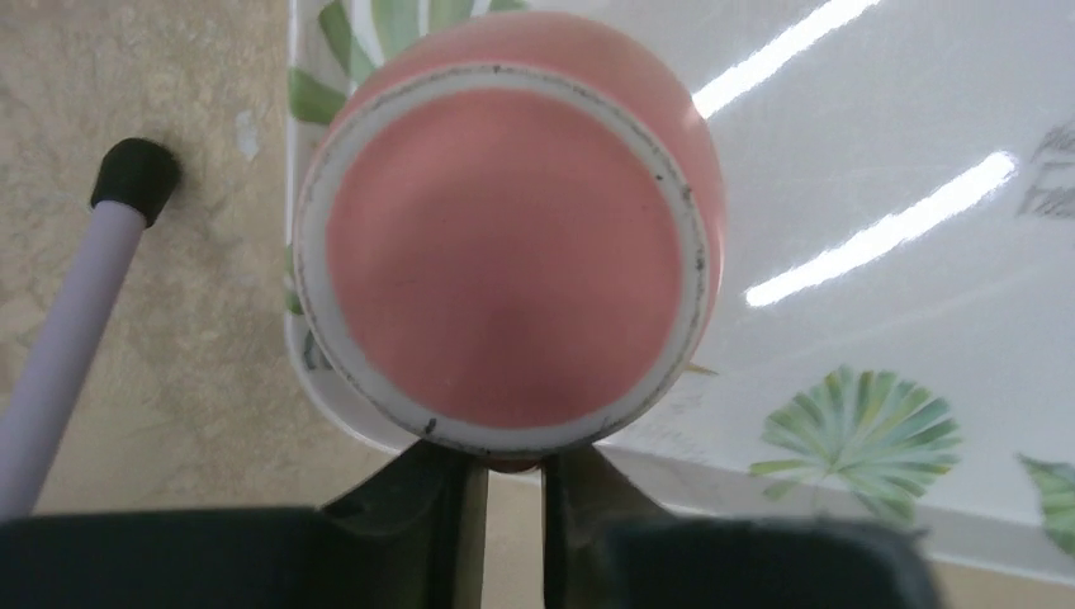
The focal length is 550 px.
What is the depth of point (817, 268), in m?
0.176
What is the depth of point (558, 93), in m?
0.074
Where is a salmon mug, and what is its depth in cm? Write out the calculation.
Position in the image: (508, 215)
Endpoints: (318, 150), (709, 313)
Apparent span = sqrt((709 - 318)^2 + (313 - 150)^2) = 424 px
Real span: about 6.3 cm
Depth = focal length * real span / apparent span = 550 * 6.3 / 424 = 8.2 cm
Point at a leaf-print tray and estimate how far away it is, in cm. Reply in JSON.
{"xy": [882, 411], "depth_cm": 19.2}
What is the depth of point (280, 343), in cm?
20.6
